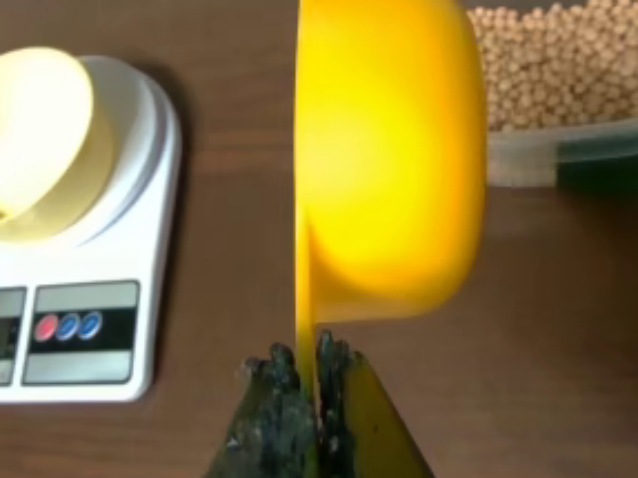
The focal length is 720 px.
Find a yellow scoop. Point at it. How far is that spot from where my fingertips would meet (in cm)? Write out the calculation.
Where the fingertips would meet: pixel (289, 421), depth ≈ 9.5 cm
Yellow scoop: pixel (390, 94), depth ≈ 9.9 cm
Ahead = object depth - fingertip depth = 9.9 - 9.5 = 0.4 cm
Right of the fingertips ≈ 1.4 cm
Down from the fingertips ≈ -4.3 cm
Distance = sqrt(ahead^2 + right^2 + down^2) = sqrt(0.4^2 + 1.4^2 + (-4.3)^2) = 4.5 cm
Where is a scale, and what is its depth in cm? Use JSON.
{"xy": [38, 325], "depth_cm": 40.0}
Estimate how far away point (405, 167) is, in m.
0.097
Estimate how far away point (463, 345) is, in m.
0.344
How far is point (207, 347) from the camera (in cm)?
38.3
